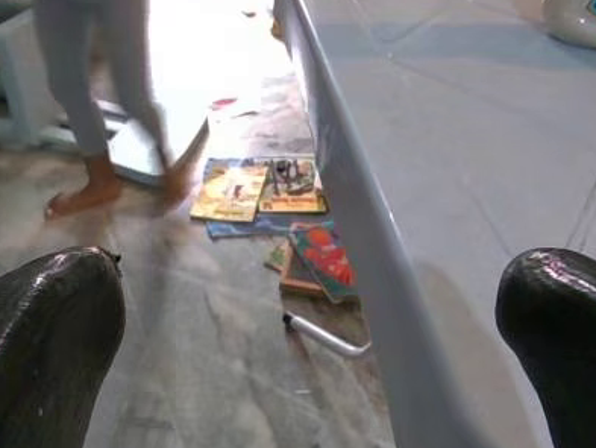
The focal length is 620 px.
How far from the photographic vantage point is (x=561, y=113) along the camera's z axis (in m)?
0.247

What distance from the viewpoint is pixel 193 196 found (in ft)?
4.417

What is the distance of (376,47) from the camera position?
0.289 meters

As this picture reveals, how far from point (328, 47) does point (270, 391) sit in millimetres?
789

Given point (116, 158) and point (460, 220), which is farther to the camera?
point (116, 158)

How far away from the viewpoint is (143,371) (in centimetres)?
99.4

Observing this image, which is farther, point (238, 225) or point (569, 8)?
point (238, 225)

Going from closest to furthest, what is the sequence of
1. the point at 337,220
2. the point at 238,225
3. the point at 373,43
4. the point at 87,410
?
the point at 87,410 < the point at 337,220 < the point at 373,43 < the point at 238,225

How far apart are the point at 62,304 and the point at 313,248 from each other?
1.141m

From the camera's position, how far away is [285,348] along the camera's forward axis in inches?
41.44

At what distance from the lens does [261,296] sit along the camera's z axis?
44.83 inches

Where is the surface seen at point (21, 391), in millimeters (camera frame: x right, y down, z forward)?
(-30, 18, 64)

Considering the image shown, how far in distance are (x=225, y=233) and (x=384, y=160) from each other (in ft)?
3.507

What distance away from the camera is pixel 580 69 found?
0.283 meters

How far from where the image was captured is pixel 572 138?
232mm

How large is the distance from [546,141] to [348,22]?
0.420 feet

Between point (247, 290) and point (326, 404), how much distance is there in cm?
27.3

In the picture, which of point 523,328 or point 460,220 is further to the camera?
point 460,220

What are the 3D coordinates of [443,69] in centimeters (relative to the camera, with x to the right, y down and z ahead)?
(6.3, -6.8, 27.3)

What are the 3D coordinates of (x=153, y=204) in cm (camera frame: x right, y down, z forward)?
(-31.2, -4.2, 131.7)

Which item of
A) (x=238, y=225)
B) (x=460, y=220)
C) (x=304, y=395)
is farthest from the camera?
(x=238, y=225)

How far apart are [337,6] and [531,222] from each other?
18.9 cm

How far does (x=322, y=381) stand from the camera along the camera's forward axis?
1010mm
